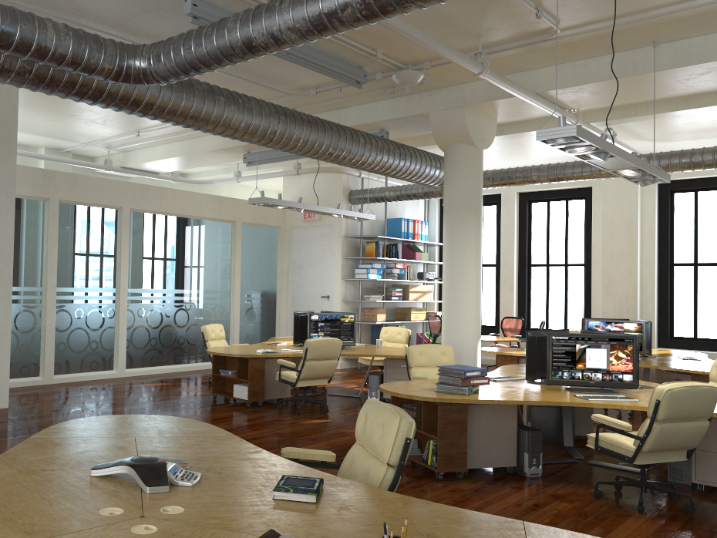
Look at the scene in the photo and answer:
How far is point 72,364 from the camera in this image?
1082 centimetres

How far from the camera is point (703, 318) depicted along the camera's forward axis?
21.2 m

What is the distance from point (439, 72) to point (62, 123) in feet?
21.1

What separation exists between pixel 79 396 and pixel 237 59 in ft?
20.8

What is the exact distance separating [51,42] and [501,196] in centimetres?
1301

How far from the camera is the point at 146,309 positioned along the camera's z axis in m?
12.2

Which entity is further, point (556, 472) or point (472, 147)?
point (472, 147)

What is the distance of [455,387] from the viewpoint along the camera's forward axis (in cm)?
648

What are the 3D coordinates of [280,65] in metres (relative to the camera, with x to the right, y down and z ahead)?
(-0.97, -2.54, 8.52)

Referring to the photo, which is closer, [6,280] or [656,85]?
[6,280]

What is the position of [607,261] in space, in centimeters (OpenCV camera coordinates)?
(492, -15, 1513)

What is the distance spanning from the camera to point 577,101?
31.1 ft

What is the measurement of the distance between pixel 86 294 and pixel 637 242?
10705mm

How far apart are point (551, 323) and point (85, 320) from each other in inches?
603

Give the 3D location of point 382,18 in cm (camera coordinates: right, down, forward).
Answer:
(14, -158, 444)

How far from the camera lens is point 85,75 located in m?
5.29

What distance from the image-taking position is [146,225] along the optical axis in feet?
39.9

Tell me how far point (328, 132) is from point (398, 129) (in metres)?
2.50

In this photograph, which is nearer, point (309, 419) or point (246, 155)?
point (309, 419)

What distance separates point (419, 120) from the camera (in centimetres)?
1030

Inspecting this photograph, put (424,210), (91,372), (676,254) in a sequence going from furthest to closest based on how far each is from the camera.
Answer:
(676,254), (424,210), (91,372)

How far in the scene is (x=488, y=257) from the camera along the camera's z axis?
22702 mm

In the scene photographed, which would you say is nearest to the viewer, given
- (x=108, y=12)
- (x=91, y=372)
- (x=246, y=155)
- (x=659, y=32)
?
(x=108, y=12)
